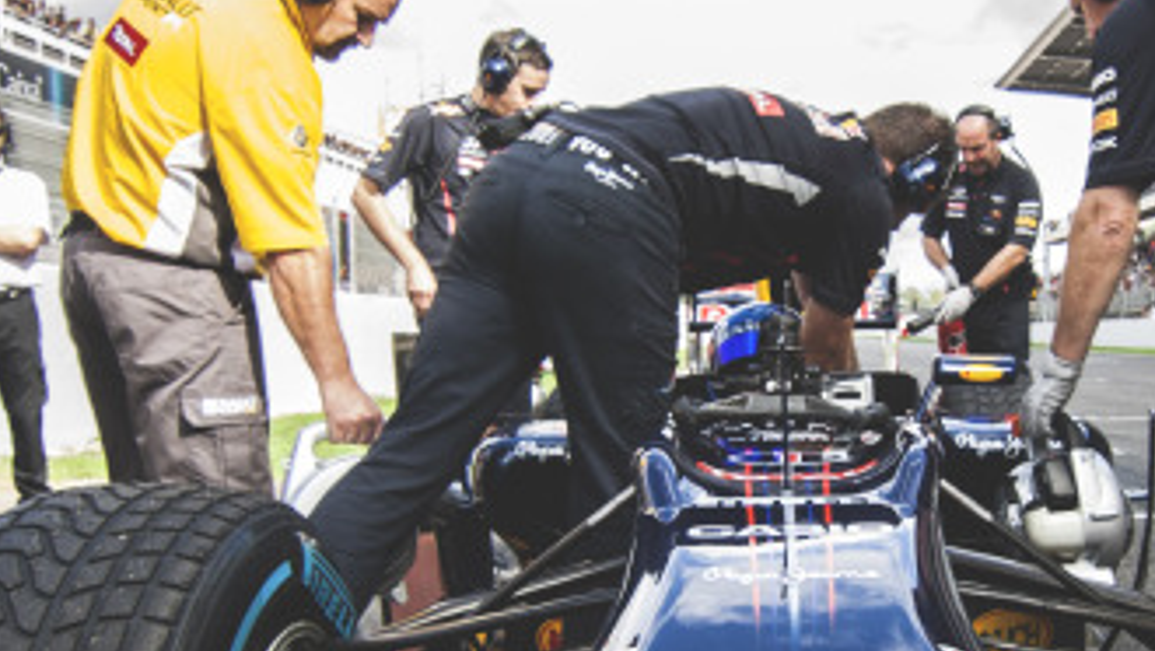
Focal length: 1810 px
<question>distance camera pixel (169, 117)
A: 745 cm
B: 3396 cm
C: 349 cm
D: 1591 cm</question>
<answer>C</answer>
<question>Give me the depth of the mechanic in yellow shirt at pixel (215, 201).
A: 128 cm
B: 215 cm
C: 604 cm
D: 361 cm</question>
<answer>D</answer>
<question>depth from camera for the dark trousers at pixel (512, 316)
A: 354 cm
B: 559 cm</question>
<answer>A</answer>
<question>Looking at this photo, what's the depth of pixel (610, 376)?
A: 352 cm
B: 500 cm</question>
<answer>A</answer>
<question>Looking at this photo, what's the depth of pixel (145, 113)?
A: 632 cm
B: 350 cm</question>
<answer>B</answer>
